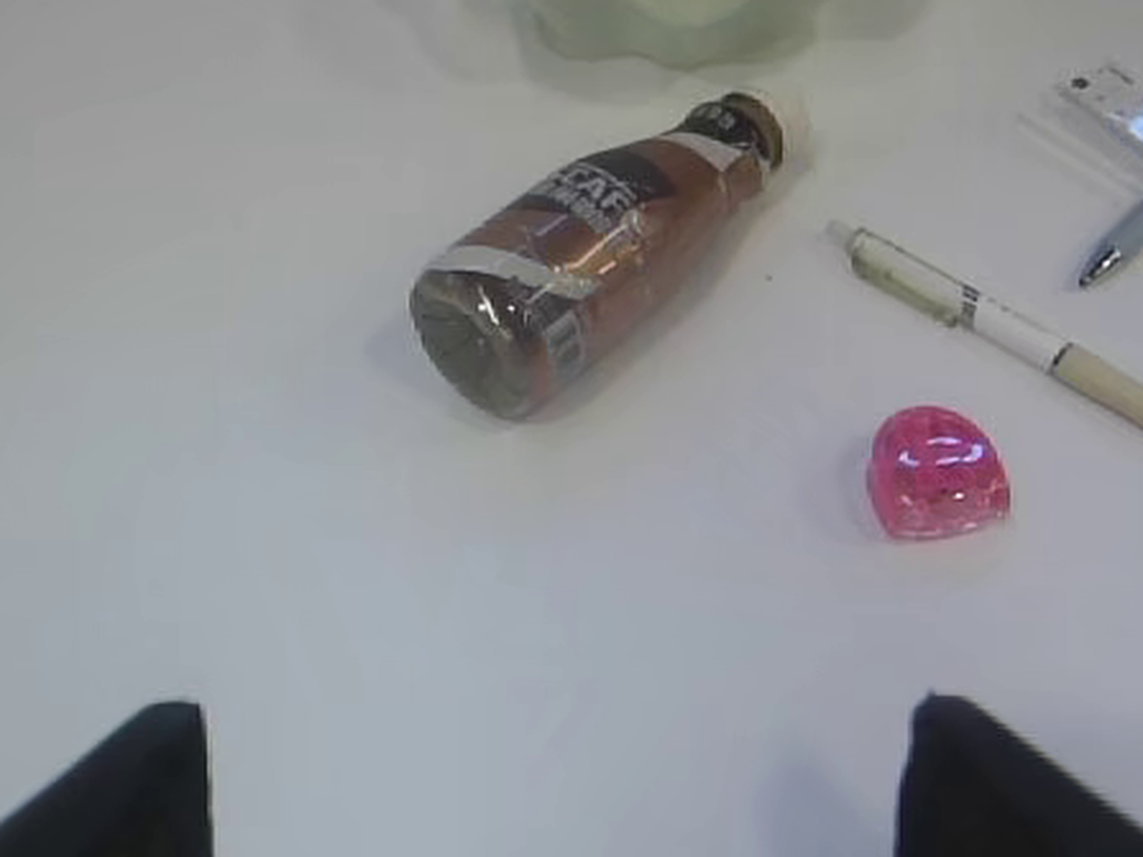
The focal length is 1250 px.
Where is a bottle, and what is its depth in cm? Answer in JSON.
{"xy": [530, 300], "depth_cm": 38.7}
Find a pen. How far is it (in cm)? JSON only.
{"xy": [880, 262], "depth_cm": 44.6}
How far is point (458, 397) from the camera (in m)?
0.438
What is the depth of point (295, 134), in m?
0.532
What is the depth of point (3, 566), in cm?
41.5
